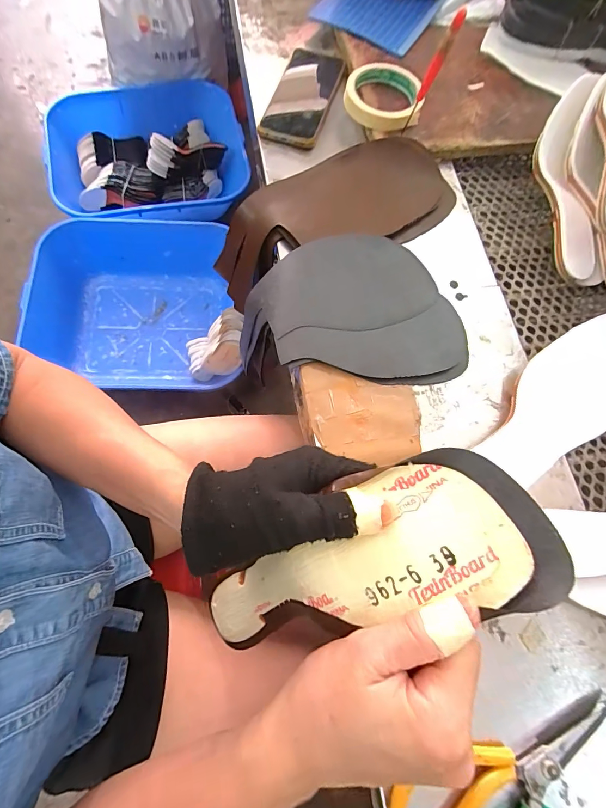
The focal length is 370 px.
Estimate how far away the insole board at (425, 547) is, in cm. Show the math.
Edge pixels: (209, 595), (569, 551)
Physical size ≈ 22.6 cm
Size in pixels = sqrt((569 - 209)^2 + (595 - 551)^2) = 363 px
Depth = focal length * physical size / size in pixels = 370 * 22.6 / 363 = 23.0 cm
